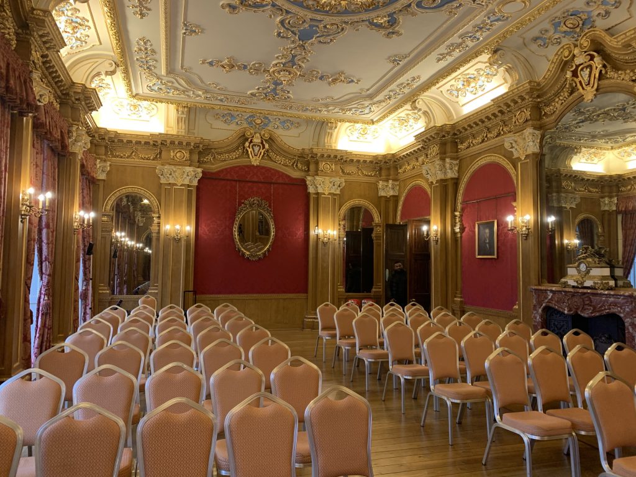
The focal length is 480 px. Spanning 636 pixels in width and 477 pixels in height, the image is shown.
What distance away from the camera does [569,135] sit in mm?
7926

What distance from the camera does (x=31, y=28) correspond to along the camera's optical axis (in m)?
5.46

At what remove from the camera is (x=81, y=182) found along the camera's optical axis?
9453 mm

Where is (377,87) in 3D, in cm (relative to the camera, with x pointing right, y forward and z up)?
(121, 960, 305)

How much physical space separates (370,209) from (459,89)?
438 cm

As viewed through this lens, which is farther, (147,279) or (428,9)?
(147,279)

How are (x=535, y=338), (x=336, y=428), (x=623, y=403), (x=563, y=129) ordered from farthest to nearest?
(x=563, y=129) > (x=535, y=338) > (x=623, y=403) > (x=336, y=428)

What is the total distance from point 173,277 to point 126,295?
1.28 metres

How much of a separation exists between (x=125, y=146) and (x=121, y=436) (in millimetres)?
10096

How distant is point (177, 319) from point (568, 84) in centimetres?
684

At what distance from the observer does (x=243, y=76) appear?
920 centimetres

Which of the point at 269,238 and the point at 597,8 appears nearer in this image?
the point at 597,8

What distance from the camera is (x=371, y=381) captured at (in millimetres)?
6973

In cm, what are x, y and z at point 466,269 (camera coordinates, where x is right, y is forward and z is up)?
(313, 1005, -65)

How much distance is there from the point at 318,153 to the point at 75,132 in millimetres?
5971

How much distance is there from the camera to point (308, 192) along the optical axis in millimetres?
12695

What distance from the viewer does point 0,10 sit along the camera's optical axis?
15.5 ft

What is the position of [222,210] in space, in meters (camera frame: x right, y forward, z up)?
(-2.41, 12.08, 0.70)

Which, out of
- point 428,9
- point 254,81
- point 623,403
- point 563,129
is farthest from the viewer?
point 254,81

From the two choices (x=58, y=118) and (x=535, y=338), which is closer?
(x=535, y=338)

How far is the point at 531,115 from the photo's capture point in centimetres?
809

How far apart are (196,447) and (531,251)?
23.0ft

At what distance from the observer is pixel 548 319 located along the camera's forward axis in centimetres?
766
